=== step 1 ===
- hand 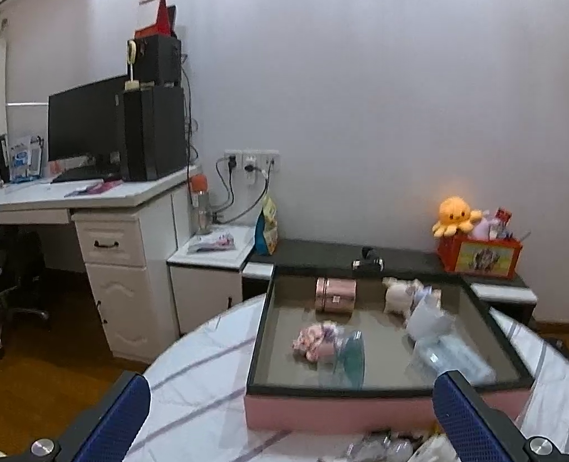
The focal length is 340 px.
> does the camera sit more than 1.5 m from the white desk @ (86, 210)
no
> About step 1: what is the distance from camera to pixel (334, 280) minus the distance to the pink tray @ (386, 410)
0.20 m farther.
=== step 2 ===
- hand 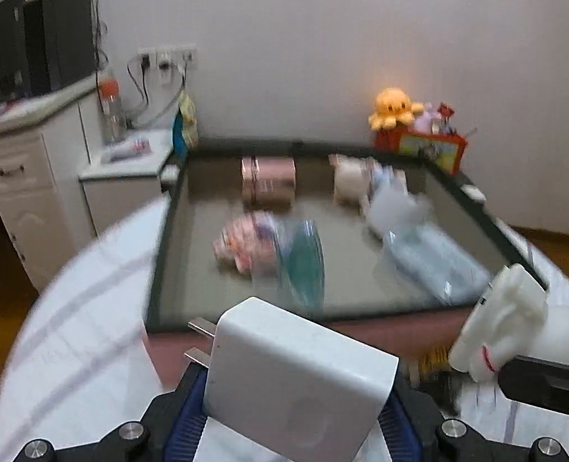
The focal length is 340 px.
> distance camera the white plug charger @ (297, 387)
I'd say 0.08 m.
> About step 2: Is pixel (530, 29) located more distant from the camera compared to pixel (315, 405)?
yes
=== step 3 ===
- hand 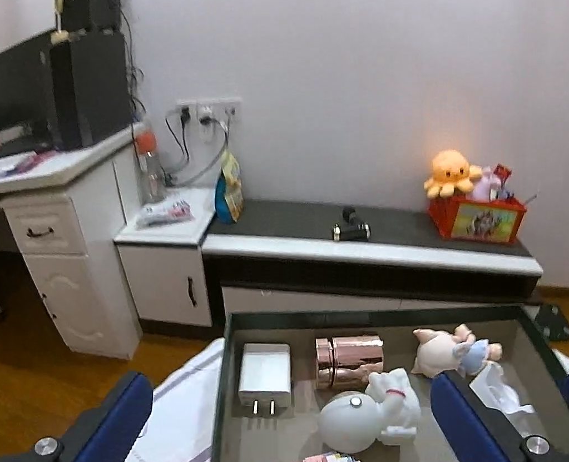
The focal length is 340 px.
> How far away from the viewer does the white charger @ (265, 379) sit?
I'd estimate 0.24 m.
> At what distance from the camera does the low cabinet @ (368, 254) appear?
I'd estimate 1.01 m.
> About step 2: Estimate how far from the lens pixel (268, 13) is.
Depth: 1.11 m.
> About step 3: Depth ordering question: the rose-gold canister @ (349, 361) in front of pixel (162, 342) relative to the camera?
yes
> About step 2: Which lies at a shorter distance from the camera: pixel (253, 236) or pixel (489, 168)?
Pixel (253, 236) is closer.
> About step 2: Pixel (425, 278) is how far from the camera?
Maybe 0.24 m.
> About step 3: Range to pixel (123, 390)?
Roughly 0.09 m from the viewpoint.
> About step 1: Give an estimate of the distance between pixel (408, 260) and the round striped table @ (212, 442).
approx 1.26 m
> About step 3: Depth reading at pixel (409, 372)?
Roughly 0.27 m.
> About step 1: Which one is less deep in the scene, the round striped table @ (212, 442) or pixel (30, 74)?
The round striped table @ (212, 442) is closer to the camera.
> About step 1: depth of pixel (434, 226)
About 1.34 m from the camera.
